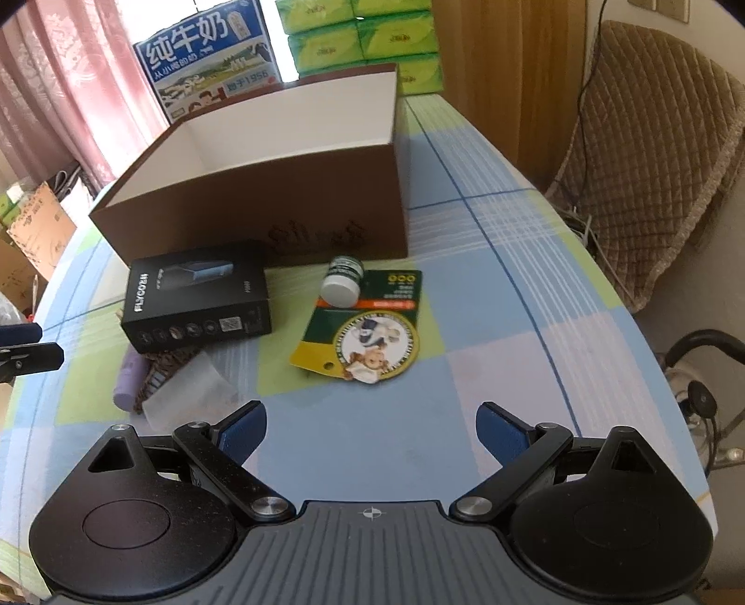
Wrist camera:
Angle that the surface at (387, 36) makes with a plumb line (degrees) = 4
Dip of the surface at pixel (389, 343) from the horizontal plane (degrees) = 4
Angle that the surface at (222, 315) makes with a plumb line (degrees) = 4
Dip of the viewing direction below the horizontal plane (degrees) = 51
